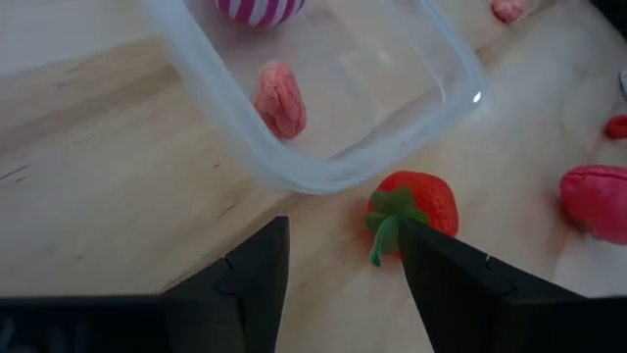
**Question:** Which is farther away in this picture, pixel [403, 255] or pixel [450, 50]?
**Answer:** pixel [450, 50]

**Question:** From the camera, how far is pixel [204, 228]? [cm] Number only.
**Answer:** 11.9

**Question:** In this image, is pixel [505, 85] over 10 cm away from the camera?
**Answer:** Yes.

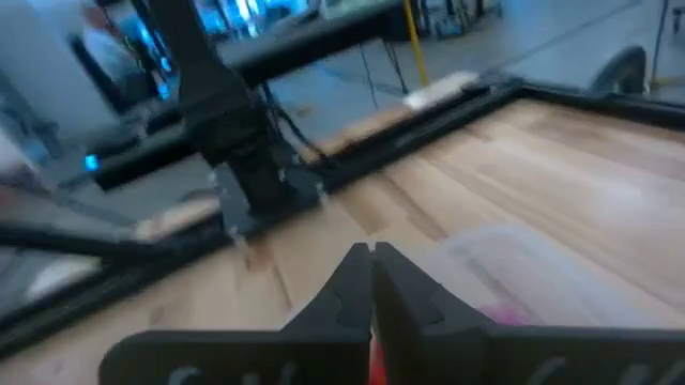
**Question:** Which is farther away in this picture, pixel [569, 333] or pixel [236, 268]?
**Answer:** pixel [236, 268]

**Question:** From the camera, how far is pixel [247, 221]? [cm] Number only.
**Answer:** 39.3

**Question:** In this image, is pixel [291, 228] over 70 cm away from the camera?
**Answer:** No.

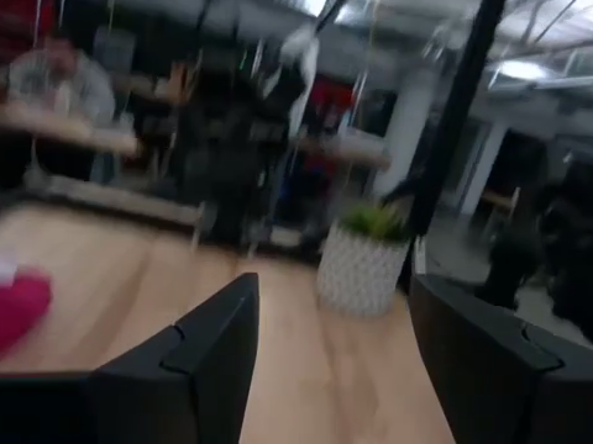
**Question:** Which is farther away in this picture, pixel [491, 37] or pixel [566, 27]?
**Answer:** pixel [566, 27]

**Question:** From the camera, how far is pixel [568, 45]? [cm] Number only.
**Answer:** 410.6

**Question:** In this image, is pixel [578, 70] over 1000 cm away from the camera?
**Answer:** No.

